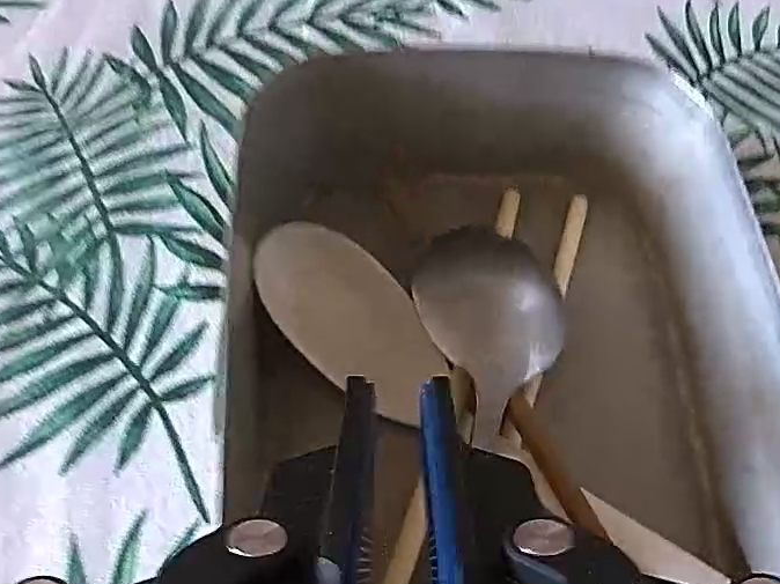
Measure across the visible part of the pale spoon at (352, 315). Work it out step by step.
Actual size: about 3.0 cm
Opposite edges: (307, 361), (392, 276)
Size in the image = sqrt((392 - 307)^2 + (361 - 276)^2) = 120 px
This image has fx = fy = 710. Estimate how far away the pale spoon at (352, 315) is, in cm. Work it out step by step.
Depth = focal length * actual size / size in the image = 710 * 3.0 / 120 = 17.8 cm
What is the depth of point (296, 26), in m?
0.262
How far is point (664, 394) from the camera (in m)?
0.184
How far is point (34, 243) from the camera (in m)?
0.201
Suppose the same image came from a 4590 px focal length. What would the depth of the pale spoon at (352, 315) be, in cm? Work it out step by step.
Depth = focal length * actual size / size in the image = 4590 * 3.0 / 120 = 114.8 cm
